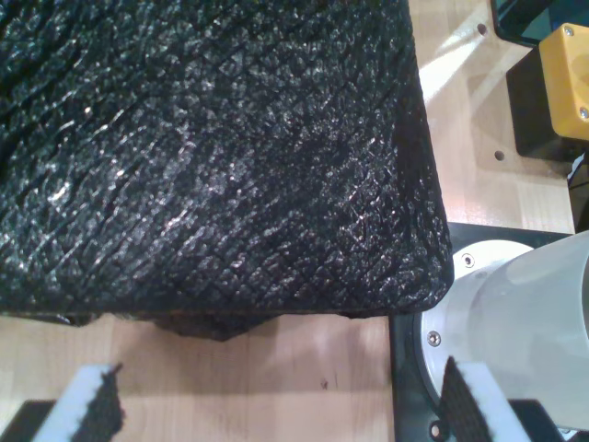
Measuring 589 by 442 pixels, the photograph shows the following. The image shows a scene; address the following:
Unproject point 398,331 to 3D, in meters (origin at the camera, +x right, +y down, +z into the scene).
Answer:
(0.058, 0.060, 0.320)

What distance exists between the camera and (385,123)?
25.1cm

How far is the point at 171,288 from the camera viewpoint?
20.1cm

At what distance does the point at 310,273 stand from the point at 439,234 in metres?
0.07

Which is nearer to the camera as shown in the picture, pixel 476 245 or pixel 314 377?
pixel 314 377

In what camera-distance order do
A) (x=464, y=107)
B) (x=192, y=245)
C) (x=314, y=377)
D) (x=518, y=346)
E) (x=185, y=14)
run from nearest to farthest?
(x=192, y=245), (x=185, y=14), (x=518, y=346), (x=314, y=377), (x=464, y=107)

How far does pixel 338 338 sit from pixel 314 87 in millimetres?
143

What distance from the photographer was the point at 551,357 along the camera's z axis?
9.61 inches

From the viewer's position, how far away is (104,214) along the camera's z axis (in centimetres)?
19.7

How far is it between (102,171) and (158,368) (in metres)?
0.12

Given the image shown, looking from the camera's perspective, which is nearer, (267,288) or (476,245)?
(267,288)

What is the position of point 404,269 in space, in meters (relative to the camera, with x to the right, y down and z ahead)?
(0.045, 0.018, 0.231)

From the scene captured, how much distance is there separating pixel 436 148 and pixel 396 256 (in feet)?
0.53

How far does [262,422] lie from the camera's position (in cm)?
29.0

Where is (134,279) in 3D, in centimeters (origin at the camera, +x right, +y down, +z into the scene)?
(-5.6, 1.9, 19.8)

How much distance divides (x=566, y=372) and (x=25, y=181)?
0.22 meters

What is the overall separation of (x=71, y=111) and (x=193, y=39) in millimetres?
59

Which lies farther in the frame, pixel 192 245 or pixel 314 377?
pixel 314 377

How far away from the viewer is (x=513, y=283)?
0.28 metres

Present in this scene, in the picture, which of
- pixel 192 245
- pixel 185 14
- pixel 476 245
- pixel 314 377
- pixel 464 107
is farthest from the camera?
pixel 464 107

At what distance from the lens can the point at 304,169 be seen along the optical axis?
227 mm

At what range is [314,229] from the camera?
220mm

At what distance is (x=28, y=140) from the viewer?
197 millimetres
